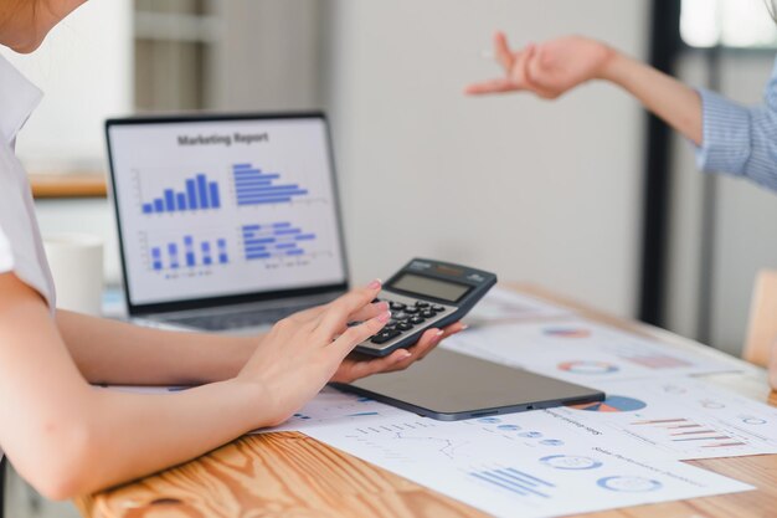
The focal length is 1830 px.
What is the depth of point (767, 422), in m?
1.682
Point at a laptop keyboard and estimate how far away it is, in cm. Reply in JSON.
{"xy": [236, 318], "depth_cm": 209.2}
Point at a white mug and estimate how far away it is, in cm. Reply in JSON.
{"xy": [76, 271], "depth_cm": 199.6}
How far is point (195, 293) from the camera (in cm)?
212.4
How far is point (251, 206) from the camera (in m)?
2.164
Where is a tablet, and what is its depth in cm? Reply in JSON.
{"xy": [467, 389], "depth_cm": 172.2}
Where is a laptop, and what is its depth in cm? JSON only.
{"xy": [225, 219], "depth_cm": 214.4}
